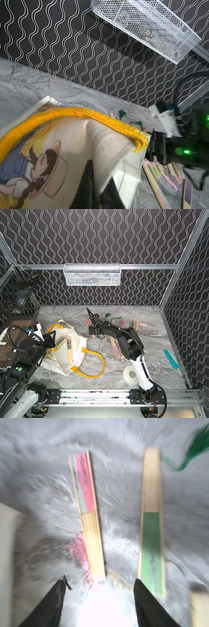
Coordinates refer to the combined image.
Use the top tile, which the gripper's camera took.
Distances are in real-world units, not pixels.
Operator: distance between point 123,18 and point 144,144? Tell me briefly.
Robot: Estimated: 358 millimetres.
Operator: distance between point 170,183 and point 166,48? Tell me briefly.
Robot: Estimated: 467 millimetres.
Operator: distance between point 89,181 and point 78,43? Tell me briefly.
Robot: Estimated: 505 millimetres.
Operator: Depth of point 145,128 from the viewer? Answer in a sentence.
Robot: The depth is 604 millimetres.
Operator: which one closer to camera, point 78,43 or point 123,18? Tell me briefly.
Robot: Should be point 123,18.
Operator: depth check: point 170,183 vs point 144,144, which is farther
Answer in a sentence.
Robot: I'd go with point 170,183.
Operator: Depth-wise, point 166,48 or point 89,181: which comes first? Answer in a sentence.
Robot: That's point 89,181.
